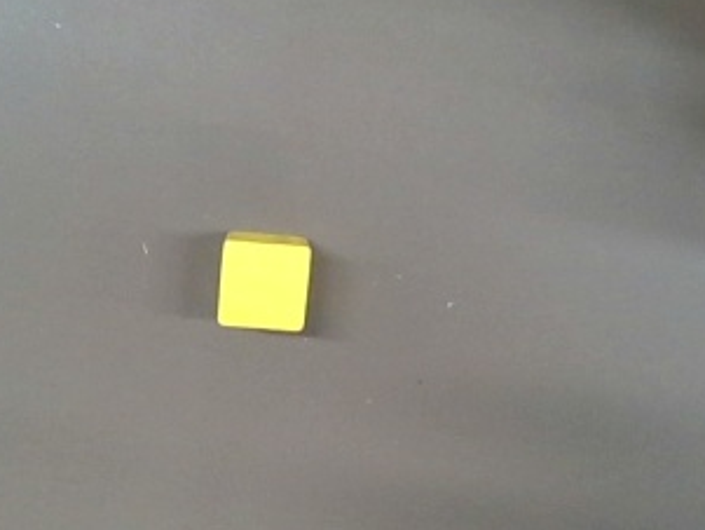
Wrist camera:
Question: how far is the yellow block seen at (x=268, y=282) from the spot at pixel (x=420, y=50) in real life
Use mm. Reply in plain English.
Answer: The actual distance between the spot at pixel (x=420, y=50) and the yellow block seen at (x=268, y=282) is close to 167 millimeters.

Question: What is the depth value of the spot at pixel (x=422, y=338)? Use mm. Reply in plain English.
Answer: The camera is separated from the spot at pixel (x=422, y=338) by 575 millimeters.

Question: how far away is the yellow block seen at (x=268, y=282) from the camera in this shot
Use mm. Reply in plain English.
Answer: The z-distance from the camera to the yellow block seen at (x=268, y=282) is 515 millimeters.

